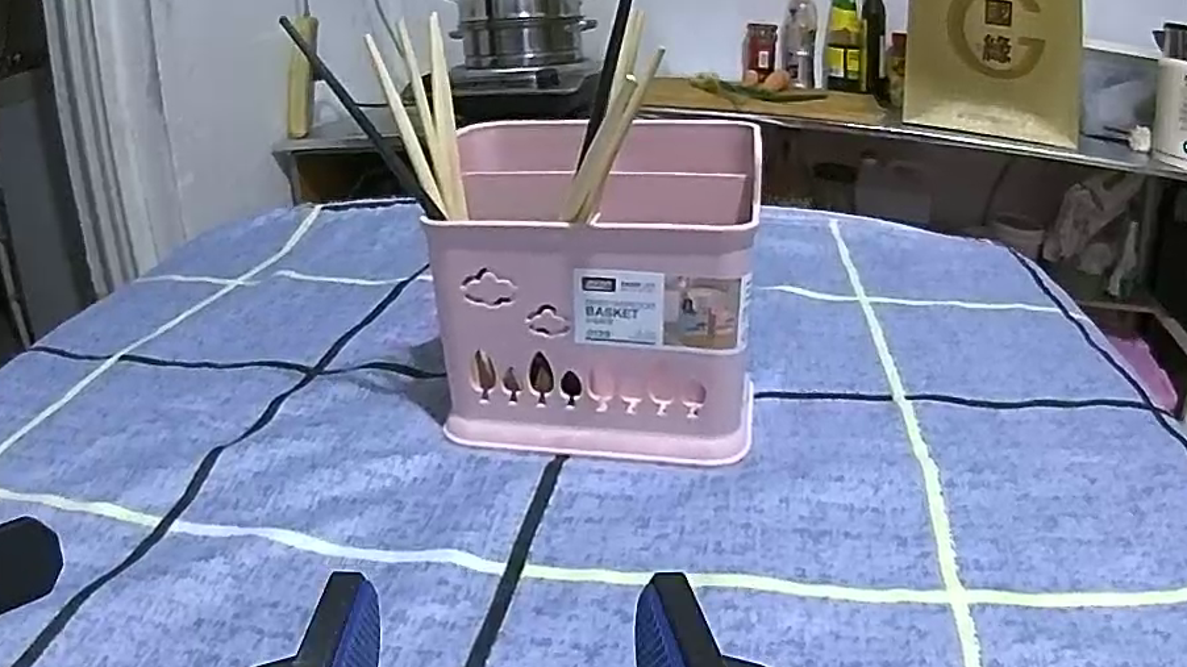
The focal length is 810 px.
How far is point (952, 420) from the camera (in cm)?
36.5
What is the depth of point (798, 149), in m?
1.484
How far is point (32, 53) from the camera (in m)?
2.247
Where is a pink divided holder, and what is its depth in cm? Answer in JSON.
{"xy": [575, 386], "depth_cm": 36.9}
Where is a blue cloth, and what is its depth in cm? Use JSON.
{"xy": [956, 576], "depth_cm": 26.9}
